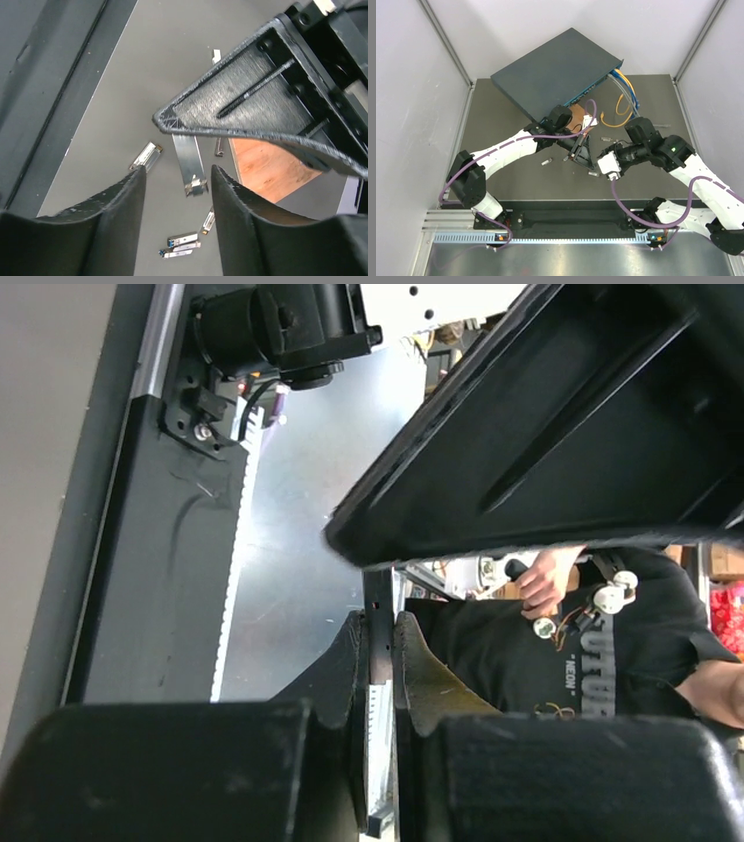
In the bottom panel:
The spot at x=156, y=634 to the spot at x=86, y=396, how far in mm? Roughly is fine. 174 mm
Which is the more faraway one, the spot at x=252, y=322 or the person seen at x=605, y=645? the person seen at x=605, y=645
Measure the toothed rail seen at x=230, y=586 to the person seen at x=605, y=645, straight line. I need it in mm. Roughly is fine. 855 mm
Which is nearest the camera out of the spot at x=56, y=325 and the toothed rail seen at x=230, y=586? the spot at x=56, y=325
The spot at x=86, y=396 and the spot at x=208, y=585: which one is nearer to the camera? the spot at x=86, y=396
So how far away from us is the spot at x=477, y=675 in this picture in mm? Roughly is fine. 994 mm
Which is at a greater distance from the camera, the spot at x=587, y=414 or the spot at x=156, y=634? the spot at x=156, y=634
